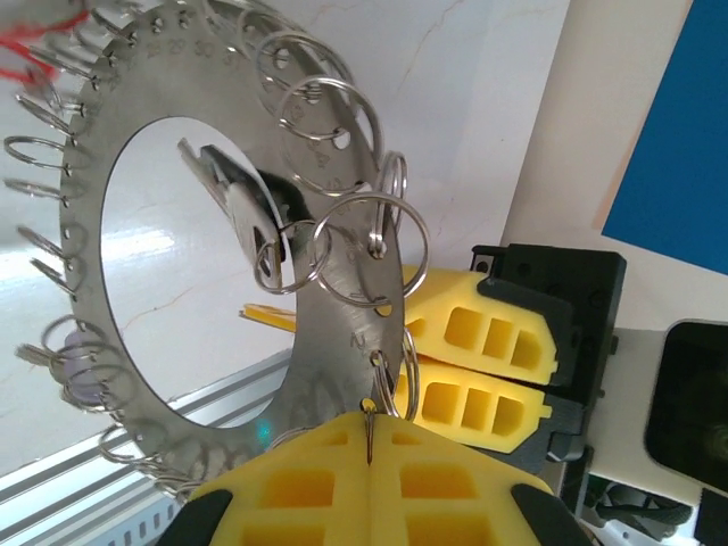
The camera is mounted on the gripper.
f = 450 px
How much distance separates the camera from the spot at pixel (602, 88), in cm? 57.0
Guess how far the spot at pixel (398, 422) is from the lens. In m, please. 0.085
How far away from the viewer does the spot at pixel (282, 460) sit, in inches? 2.8
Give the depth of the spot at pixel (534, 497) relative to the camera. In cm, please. 6.1
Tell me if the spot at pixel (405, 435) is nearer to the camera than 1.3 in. nope
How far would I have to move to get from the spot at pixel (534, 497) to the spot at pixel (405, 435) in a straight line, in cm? 2.6
